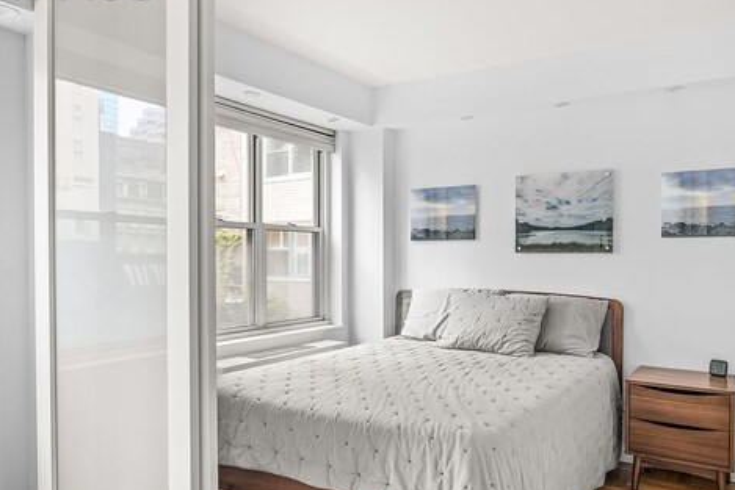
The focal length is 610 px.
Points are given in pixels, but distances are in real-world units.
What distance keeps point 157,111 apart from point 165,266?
53cm

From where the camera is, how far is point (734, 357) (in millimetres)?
3433

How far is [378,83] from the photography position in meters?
4.55

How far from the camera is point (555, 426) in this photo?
2.59 metres

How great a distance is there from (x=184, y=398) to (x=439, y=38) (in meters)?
2.52

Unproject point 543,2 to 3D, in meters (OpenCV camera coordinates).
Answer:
(0.86, -1.19, 3.03)

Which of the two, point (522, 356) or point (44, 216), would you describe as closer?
point (44, 216)

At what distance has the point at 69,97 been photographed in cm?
237

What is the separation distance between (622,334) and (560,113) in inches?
58.2

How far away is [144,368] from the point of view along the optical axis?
6.98 feet

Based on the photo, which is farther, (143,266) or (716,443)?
(716,443)

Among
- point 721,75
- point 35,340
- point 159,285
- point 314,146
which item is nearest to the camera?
point 159,285

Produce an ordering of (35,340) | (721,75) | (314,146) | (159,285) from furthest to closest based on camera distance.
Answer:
(314,146) > (721,75) > (35,340) > (159,285)

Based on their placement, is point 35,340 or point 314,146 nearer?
point 35,340

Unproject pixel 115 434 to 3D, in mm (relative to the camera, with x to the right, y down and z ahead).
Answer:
(-919, 692, 2214)

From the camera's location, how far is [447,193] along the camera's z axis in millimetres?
4505

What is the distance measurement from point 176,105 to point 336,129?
2800mm

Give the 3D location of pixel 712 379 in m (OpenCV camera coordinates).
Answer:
(1.89, 0.74, 3.31)

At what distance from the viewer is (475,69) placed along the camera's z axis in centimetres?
418

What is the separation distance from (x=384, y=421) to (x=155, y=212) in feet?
3.71

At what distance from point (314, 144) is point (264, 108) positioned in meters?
0.60

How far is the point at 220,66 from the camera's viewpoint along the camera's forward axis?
3405 mm

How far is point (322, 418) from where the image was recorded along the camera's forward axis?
95.7 inches
